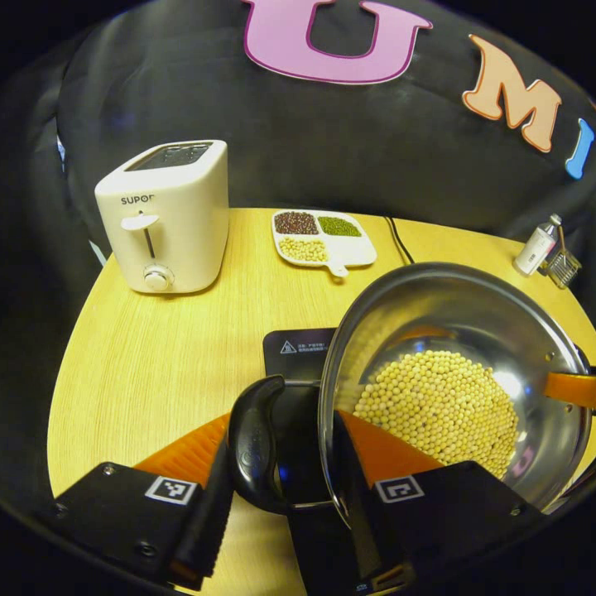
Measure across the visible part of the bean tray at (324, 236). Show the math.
Real size ≈ 16.0 cm
Edges: (274, 237), (375, 250)
Size in the image = √((375 - 274)² + (250 - 237)²) = 102 px
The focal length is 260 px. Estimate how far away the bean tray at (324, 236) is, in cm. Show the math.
Distance from the camera = focal length · real size / size in the image = 260 · 16.0 / 102 = 40.8 cm
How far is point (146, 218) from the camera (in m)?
0.21
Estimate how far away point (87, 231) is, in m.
0.45
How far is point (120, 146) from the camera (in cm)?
32.8
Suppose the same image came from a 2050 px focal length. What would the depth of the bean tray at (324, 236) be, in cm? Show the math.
Distance from the camera = focal length · real size / size in the image = 2050 · 16.0 / 102 = 321.6 cm
